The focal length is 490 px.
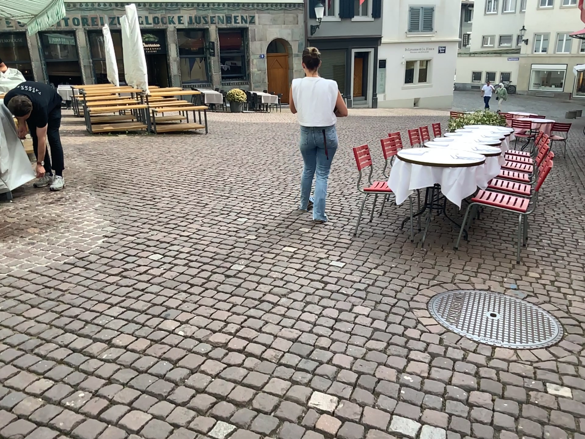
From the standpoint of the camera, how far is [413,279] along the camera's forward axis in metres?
3.36

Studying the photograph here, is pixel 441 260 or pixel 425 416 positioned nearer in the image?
pixel 425 416

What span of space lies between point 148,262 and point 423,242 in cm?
226

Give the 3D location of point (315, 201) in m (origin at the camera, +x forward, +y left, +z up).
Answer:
(4.72, -0.27, 0.18)

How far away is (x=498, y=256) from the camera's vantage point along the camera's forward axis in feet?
12.8

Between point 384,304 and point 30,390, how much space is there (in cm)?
191

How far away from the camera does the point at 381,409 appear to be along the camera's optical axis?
6.58ft

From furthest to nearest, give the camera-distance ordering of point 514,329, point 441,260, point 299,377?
point 441,260 > point 514,329 > point 299,377

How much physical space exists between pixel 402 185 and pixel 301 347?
6.61 feet

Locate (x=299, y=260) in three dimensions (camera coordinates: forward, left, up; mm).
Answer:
(3604, -87, -303)

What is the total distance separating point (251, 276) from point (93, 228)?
1.68 m

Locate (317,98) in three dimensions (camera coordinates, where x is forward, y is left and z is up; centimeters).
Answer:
(428, -26, 107)

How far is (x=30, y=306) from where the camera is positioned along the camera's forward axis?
2.75m

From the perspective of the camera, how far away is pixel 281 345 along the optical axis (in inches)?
96.6

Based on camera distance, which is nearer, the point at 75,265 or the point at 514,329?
the point at 514,329

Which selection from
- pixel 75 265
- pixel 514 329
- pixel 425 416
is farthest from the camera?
pixel 75 265

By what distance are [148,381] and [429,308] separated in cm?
167

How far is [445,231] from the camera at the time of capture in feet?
14.8

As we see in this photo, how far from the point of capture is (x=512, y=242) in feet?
14.0

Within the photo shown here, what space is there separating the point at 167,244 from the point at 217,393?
1940 millimetres

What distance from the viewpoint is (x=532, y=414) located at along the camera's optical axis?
6.64ft

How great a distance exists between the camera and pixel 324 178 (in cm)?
463
